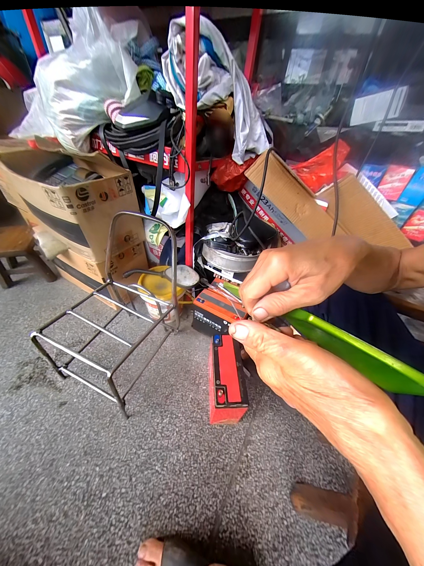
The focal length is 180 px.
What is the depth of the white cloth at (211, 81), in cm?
47.7
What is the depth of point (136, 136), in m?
0.50
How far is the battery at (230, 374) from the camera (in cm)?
53.0
